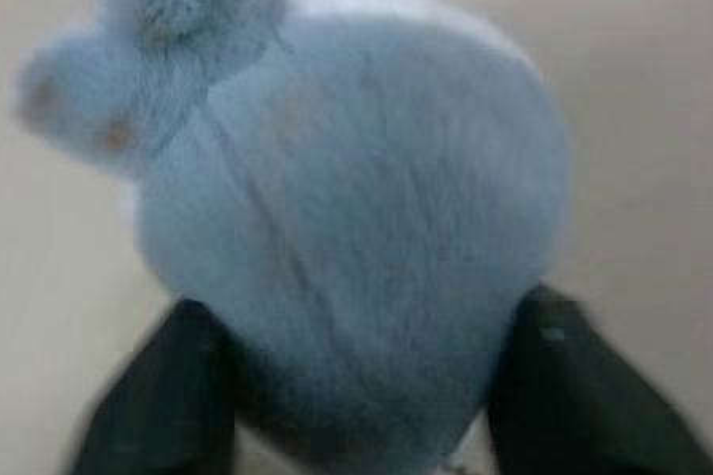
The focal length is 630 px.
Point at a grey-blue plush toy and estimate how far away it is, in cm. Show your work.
Location: (339, 149)
Edge pixels: (29, 62), (515, 305)
Size in the image = √((515 - 29)² + (305 - 62)²) = 543 px
Physical size ≈ 6.5 cm
Distance from the camera = focal length · physical size / size in the image = 630 · 6.5 / 543 = 7.5 cm
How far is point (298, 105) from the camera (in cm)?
7.1
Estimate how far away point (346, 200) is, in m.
0.070
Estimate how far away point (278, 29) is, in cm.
7.5
